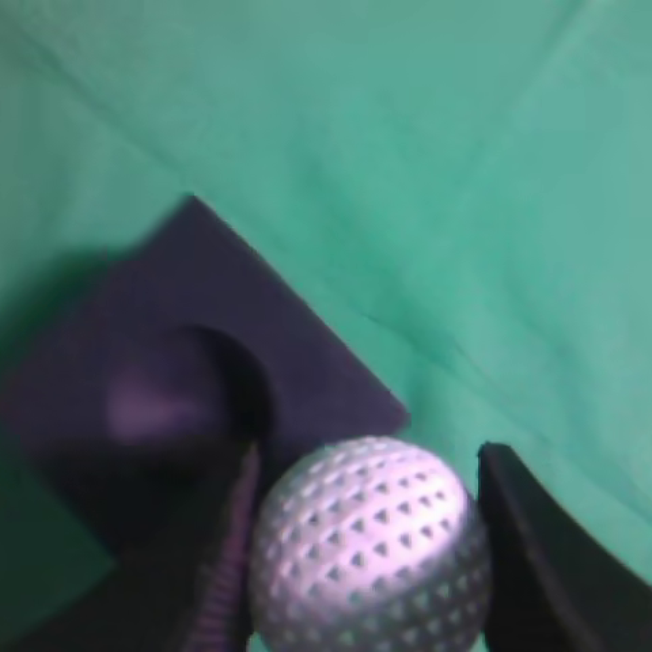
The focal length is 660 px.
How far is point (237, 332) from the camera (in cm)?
18.0
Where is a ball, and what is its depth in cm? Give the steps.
Position in the image: (371, 545)
Opposite edges: (253, 544), (486, 544)
Apparent span = 486 − 253 = 233 px
Actual span ≈ 3.4 cm
Depth = focal length × actual span ÷ apparent span = 660 × 3.4 ÷ 233 = 9.6 cm
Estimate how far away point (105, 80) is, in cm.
27.7
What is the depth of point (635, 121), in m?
0.266
